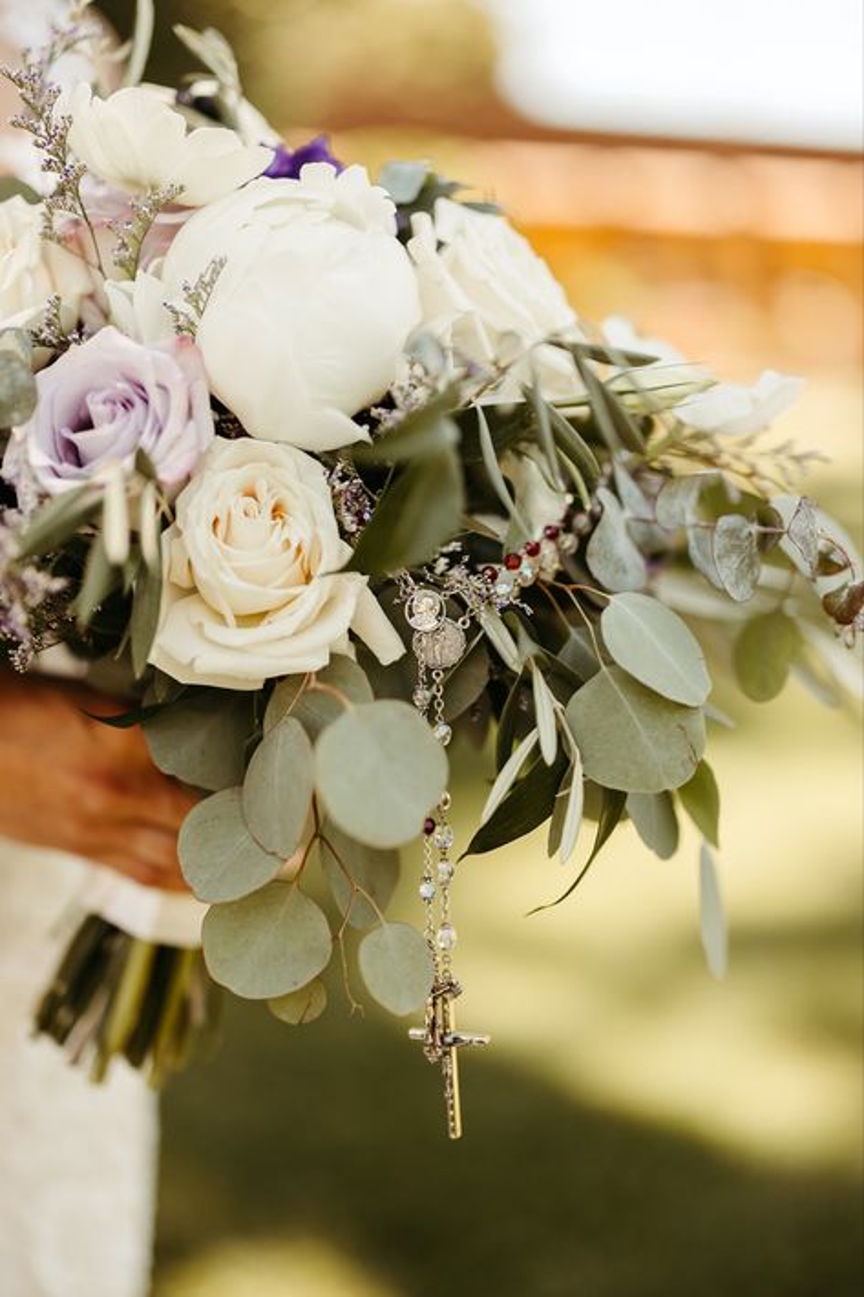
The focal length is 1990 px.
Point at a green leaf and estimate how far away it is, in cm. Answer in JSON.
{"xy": [380, 773], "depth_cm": 54.5}
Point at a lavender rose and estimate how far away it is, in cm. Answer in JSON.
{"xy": [115, 411], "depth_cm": 58.2}
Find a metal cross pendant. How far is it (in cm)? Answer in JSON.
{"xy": [446, 1045], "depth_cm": 65.4}
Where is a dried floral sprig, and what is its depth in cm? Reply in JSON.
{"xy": [139, 227], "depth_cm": 61.9}
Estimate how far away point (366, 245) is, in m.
0.599
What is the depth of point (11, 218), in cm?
65.9
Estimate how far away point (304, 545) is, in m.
0.588
